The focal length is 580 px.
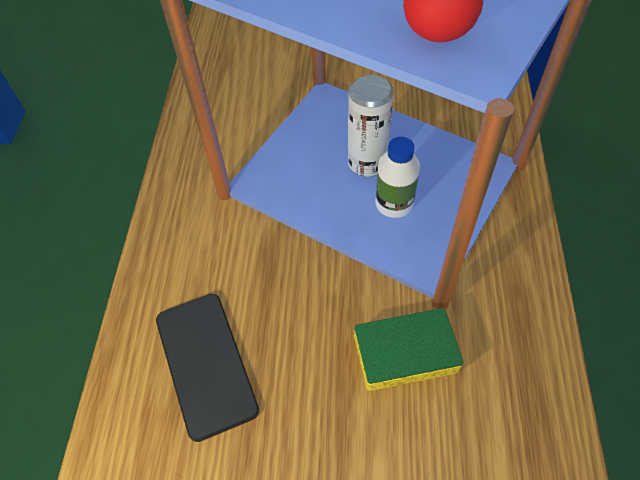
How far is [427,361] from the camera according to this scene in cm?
61.8

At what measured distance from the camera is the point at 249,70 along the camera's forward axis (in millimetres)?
920

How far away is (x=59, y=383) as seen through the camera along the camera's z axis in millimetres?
1615

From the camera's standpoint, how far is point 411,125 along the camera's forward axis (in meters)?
0.830

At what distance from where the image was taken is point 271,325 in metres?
0.679

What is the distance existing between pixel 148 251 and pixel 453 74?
1.497 feet

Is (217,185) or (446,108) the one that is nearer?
(217,185)

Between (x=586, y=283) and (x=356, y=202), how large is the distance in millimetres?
1234

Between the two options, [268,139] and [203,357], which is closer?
[203,357]

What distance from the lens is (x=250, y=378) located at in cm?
64.5

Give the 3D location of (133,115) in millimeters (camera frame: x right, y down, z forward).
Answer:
(-694, -463, 2175)

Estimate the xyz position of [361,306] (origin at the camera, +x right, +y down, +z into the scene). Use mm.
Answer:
(49, 78, 689)

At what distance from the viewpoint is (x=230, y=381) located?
635 millimetres

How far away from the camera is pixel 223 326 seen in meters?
0.671

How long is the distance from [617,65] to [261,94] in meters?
1.874

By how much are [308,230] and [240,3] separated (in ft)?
1.007

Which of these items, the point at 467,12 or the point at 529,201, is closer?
the point at 467,12
